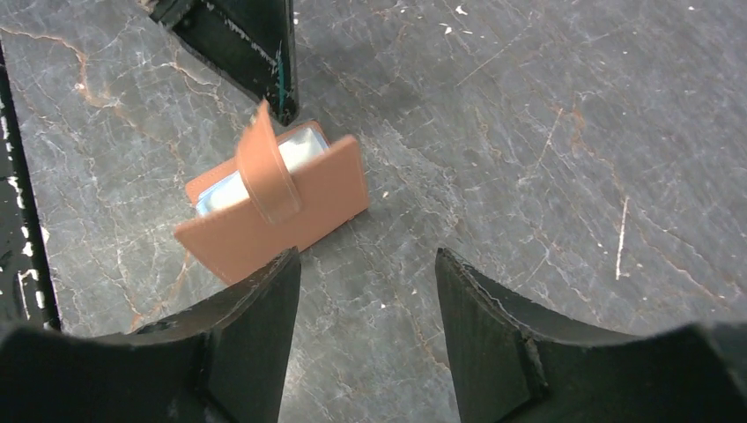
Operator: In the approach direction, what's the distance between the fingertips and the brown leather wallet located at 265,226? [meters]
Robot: ~0.043 meters
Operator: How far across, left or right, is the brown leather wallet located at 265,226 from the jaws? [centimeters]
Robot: left by 5.6 centimeters
